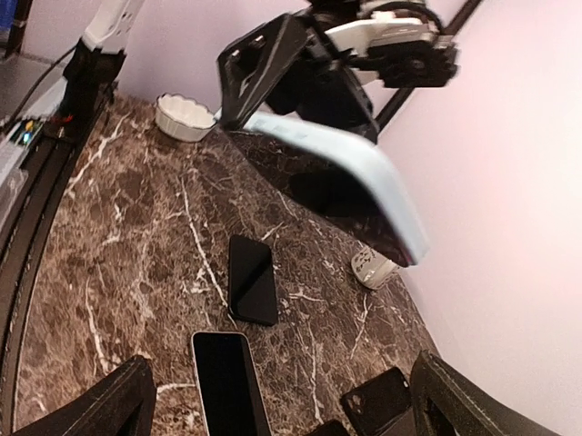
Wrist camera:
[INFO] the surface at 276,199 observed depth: 25 inches
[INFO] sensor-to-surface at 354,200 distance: 4 inches
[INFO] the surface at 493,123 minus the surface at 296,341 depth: 8 inches
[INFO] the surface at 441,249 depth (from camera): 26 inches
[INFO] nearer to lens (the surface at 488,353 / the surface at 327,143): The surface at 327,143
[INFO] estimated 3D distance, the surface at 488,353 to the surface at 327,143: 26 inches
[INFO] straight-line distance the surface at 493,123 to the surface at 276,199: 22 inches
